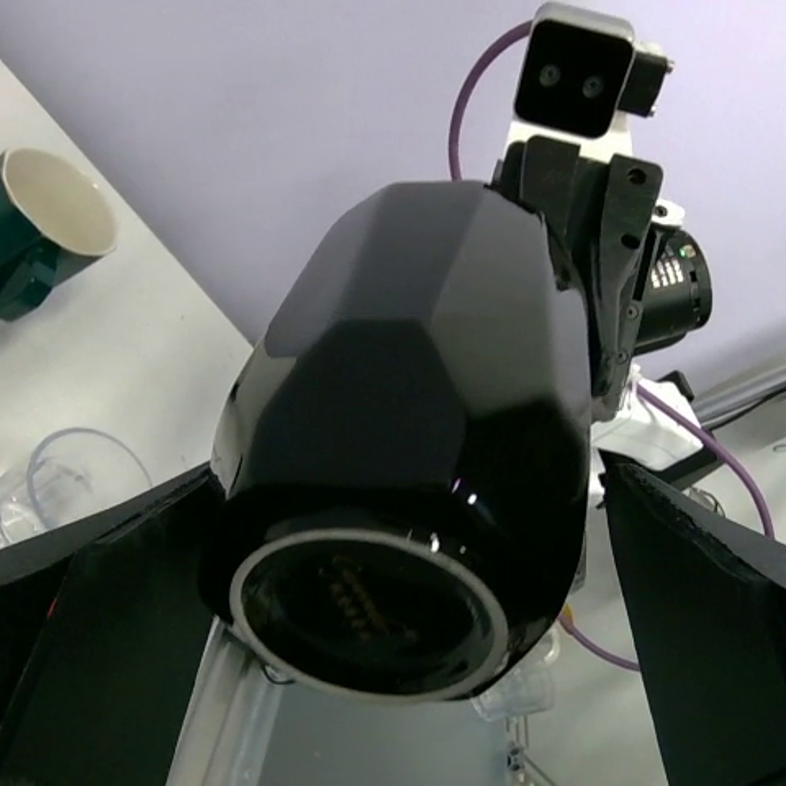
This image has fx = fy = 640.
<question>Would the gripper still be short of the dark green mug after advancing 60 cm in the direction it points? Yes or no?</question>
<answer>no</answer>
